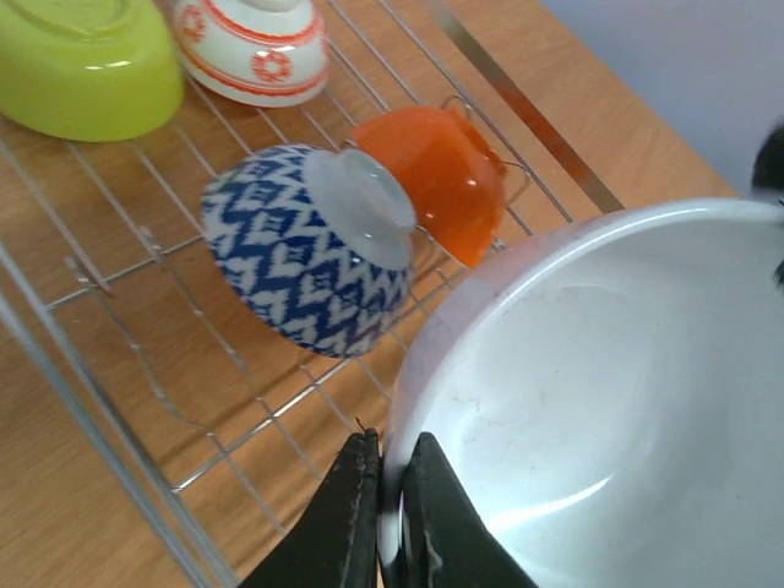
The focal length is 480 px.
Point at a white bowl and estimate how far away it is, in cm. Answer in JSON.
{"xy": [594, 380], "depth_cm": 13.4}
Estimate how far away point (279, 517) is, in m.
0.256
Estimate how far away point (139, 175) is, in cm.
30.8
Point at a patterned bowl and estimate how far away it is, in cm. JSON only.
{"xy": [309, 226], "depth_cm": 19.6}
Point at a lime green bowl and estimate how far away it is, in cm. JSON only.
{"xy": [91, 72], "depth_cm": 25.6}
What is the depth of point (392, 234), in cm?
22.0
